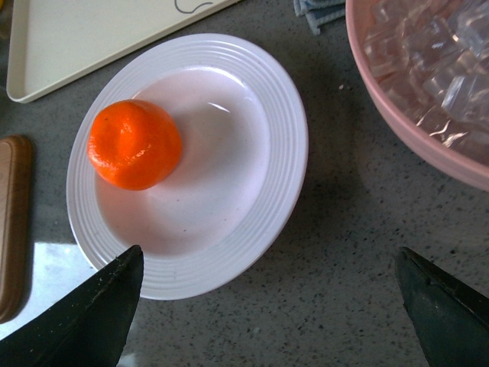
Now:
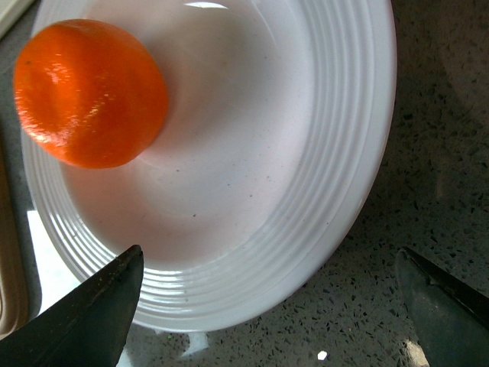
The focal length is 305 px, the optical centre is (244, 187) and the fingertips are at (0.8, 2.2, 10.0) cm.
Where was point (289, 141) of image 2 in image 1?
[252, 189]
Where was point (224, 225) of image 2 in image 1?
[205, 236]
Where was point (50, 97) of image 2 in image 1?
[115, 141]
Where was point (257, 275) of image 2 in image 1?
[224, 262]
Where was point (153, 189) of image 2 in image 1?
[158, 210]
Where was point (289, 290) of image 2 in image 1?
[242, 269]
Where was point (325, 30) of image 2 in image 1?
[277, 135]
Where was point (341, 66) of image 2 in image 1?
[283, 154]
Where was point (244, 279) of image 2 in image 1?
[216, 264]
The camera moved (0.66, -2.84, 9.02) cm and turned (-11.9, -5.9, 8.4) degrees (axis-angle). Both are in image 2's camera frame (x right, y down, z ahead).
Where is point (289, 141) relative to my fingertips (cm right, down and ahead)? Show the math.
Match in image 1: (252, 189)
Lens distortion: small
With the camera's turn undone = (252, 189) rotated by (11.9, 5.9, -8.4) degrees = (280, 121)
Shift in y = 121 − 141 = -20 px
Pixels from centre = 121 − 187 = -66 px
Depth = (focal length × move down − pixels from centre × move ahead) ÷ shift = (305 × (-2.84) − (-66) × 9.02) ÷ (-20) = (-866.2 − (-595.32)) ÷ (-20) = -270.88 ÷ (-20) = 13.5 cm
Right of the camera = (x − centre x) × depth ÷ focal length = (289 − 244) × 13.5 ÷ 305 = 2.0 cm
Down from the camera = (y − centre y) × depth ÷ focal length = (141 − 187) × 13.5 ÷ 305 = -2.0 cm
From the fingertips = (right, down, depth) − fingertips = (2.0, -2.0, 13.5) − (0.8, 2.2, 10.0) = (1.2, -4.2, 3.5) cm
Between the fingers? no
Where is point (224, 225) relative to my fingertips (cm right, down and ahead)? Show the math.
Match in image 1: (205, 236)
Lens distortion: small
With the camera's turn undone = (205, 236) rotated by (11.9, 5.9, -8.4) degrees = (240, 175)
Shift in y = 175 − 225 = -50 px
Pixels from centre = 175 − 187 = -12 px
Depth = (focal length × move down − pixels from centre × move ahead) ÷ shift = (305 × (-2.84) − (-12) × 9.02) ÷ (-50) = (-866.2 − (-108.24)) ÷ (-50) = -757.96 ÷ (-50) = 15.2 cm
Right of the camera = (x − centre x) × depth ÷ focal length = (224 − 244) × 15.2 ÷ 305 = -1.0 cm
Down from the camera = (y − centre y) × depth ÷ focal length = (225 − 187) × 15.2 ÷ 305 = 1.9 cm
From the fingertips = (right, down, depth) − fingertips = (-1.0, 1.9, 15.2) − (0.8, 2.2, 10.0) = (-1.8, -0.3, 5.2) cm
Between the fingers? no
